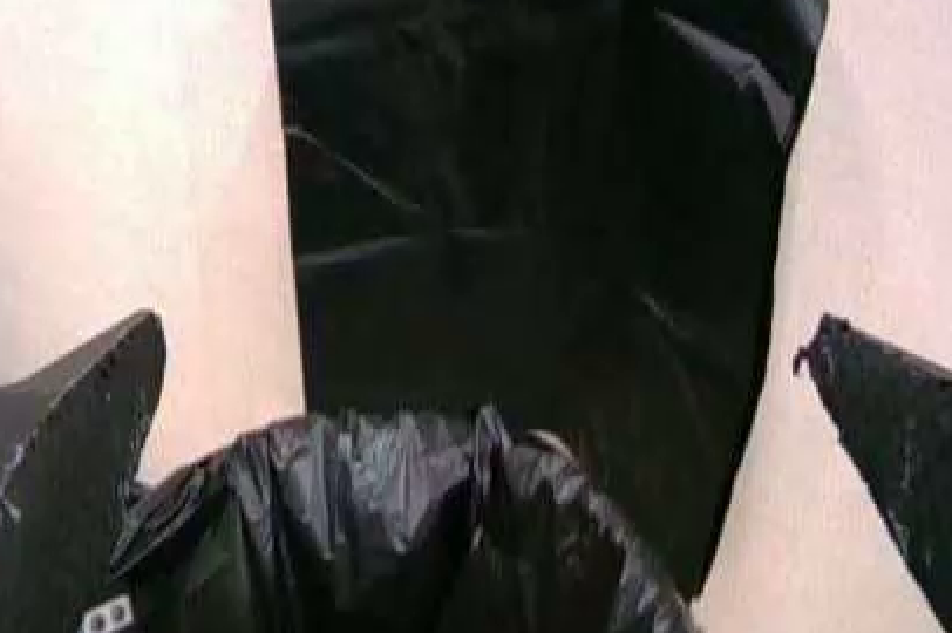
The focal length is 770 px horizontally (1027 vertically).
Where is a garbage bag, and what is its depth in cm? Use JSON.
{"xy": [547, 10], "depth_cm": 40.7}
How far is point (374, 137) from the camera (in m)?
0.442
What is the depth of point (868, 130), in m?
0.379
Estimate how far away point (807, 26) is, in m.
0.302
